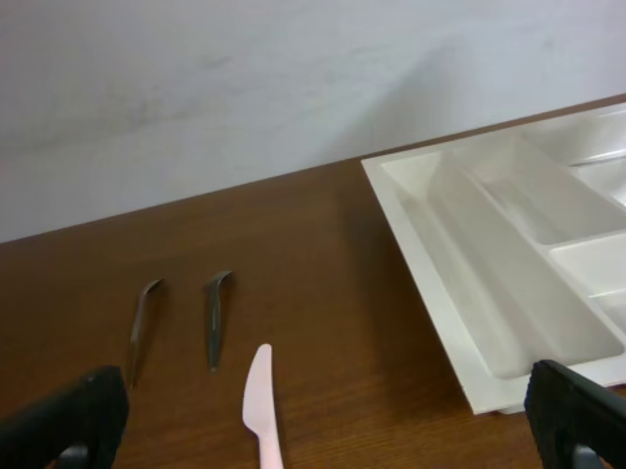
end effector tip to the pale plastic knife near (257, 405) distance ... 21.9 centimeters
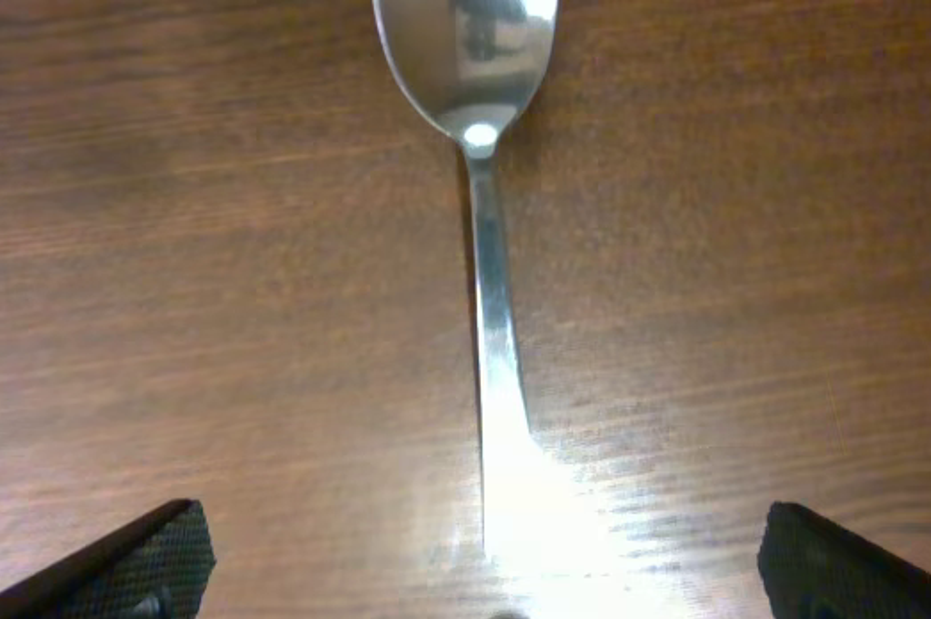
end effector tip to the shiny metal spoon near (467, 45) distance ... 10.2 centimeters
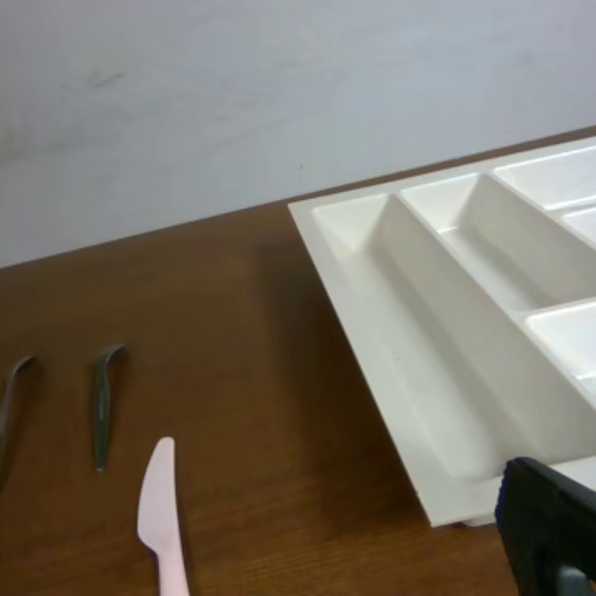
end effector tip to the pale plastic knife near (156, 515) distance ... 21.9 centimeters
